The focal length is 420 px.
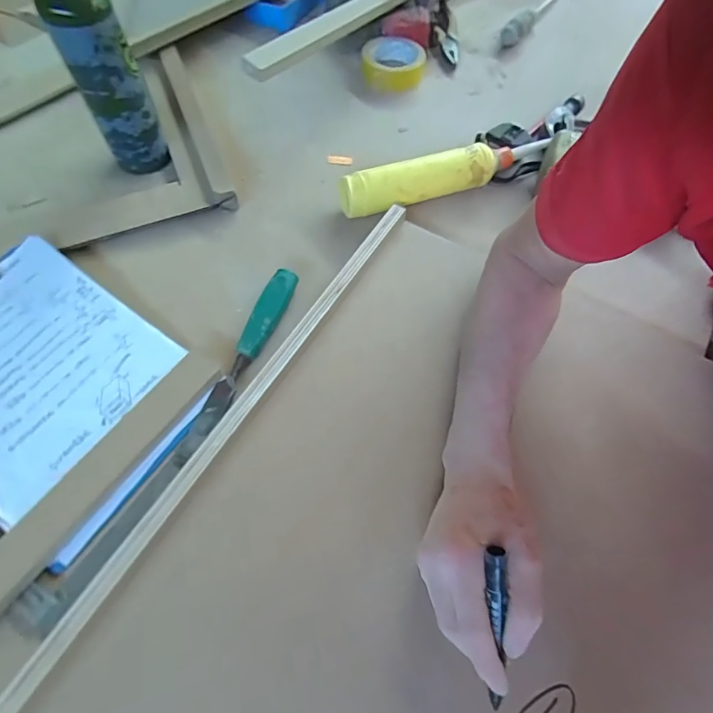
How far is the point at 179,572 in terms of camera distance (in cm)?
34.9

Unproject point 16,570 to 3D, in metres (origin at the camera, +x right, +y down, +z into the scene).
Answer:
(-0.280, 0.176, 0.346)

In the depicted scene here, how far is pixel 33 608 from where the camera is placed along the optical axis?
0.339 m

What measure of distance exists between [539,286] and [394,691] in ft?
1.205

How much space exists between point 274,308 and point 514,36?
2.349 feet

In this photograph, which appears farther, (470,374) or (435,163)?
(435,163)

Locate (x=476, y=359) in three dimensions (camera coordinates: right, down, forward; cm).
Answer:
(10.9, 0.3, 38.3)

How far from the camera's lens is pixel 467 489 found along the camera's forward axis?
12.96 inches

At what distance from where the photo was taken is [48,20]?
1.388 feet

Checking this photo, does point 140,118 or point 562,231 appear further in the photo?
point 140,118

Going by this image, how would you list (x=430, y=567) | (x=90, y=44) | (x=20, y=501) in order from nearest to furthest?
(x=430, y=567) < (x=20, y=501) < (x=90, y=44)

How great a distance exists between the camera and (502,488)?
0.327 metres

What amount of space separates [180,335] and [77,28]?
0.324m

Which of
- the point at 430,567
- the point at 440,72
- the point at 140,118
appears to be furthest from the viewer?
the point at 440,72

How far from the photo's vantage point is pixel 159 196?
1.725ft

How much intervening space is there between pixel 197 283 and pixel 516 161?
46.6 centimetres

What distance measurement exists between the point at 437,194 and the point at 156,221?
1.179ft

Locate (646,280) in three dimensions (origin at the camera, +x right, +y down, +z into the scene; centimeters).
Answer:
(35.0, -9.2, 50.6)

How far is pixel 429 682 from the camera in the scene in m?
0.335

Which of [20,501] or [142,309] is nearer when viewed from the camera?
[20,501]

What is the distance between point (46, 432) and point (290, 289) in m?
0.275

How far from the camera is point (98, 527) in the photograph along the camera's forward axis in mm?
370

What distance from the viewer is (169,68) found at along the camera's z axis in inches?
24.96
